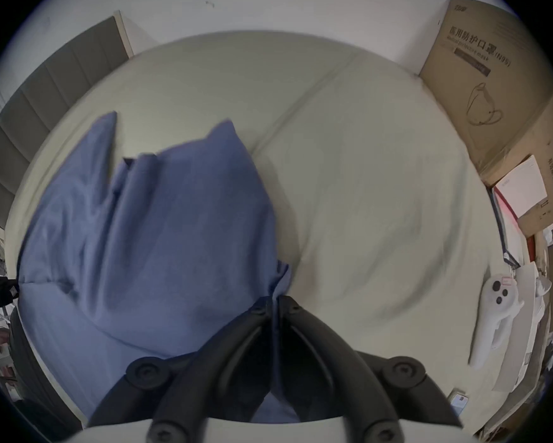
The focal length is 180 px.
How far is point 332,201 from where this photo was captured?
14.4cm

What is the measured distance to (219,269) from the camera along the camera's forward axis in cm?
11.6

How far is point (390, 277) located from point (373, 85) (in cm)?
35.1

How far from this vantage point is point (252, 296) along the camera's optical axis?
4.42 inches

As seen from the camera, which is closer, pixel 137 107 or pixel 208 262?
pixel 208 262

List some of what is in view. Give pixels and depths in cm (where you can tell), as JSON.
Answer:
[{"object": "white controller", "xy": [495, 317]}, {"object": "shirt", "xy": [153, 244], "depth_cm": 12.2}]

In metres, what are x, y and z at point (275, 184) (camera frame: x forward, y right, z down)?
(0.147, 0.000, -0.030)

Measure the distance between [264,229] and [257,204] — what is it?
1.9 cm

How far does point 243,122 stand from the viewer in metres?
0.175

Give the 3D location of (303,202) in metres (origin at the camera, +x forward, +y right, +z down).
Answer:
(0.142, 0.022, -0.015)

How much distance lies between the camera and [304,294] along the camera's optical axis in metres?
0.117

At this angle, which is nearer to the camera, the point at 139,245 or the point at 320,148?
the point at 139,245

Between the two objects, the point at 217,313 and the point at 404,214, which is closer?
the point at 217,313

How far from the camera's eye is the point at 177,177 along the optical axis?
139mm

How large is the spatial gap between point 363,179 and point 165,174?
183 mm

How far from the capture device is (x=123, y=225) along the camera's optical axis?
0.115 meters

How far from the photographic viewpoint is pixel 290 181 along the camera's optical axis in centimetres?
14.9

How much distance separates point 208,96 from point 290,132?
137 millimetres
